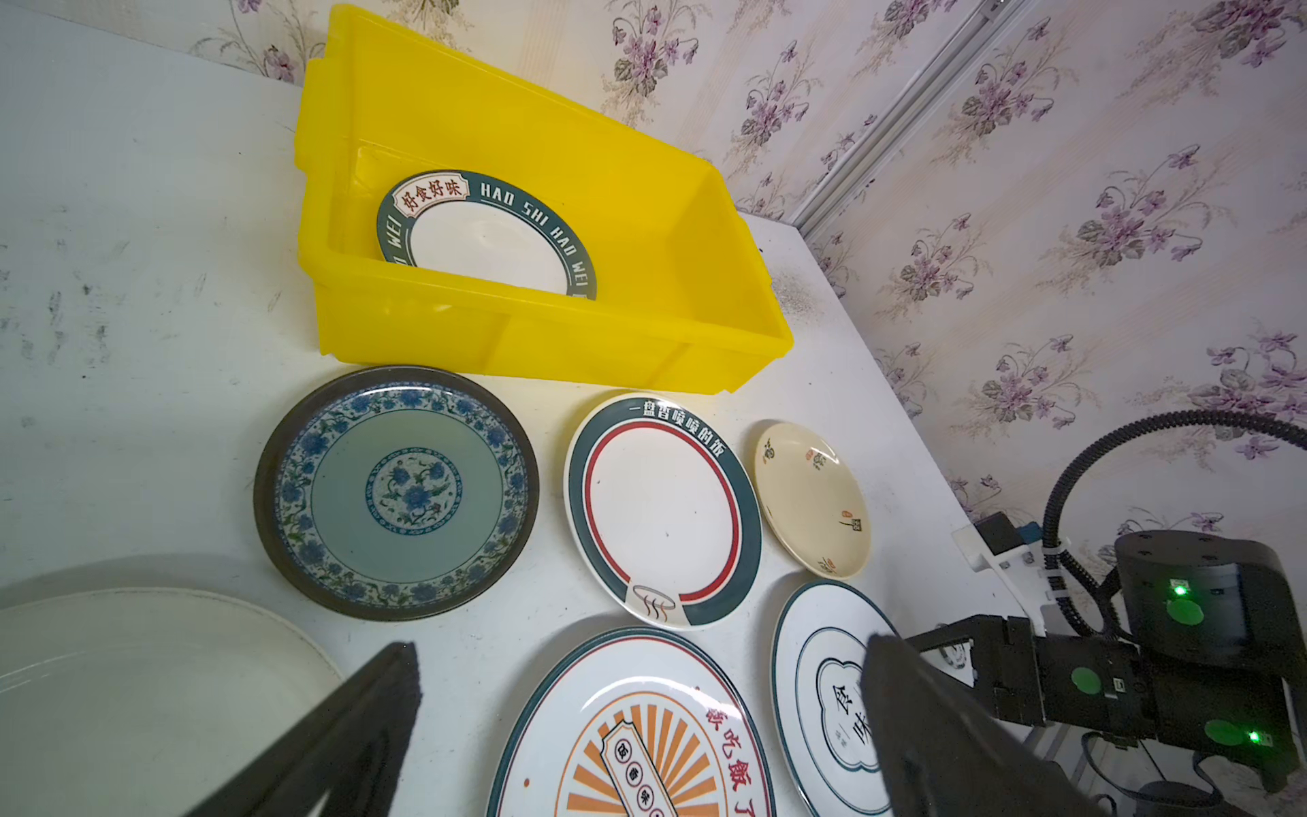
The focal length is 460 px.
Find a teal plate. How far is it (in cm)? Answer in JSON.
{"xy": [397, 481], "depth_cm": 28.1}
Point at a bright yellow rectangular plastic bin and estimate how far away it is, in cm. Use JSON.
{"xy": [406, 109], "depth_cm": 38.2}
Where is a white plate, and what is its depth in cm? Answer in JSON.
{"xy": [633, 733], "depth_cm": 27.8}
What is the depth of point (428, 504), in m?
0.284
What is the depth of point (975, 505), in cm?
69.4
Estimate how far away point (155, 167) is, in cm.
30.6
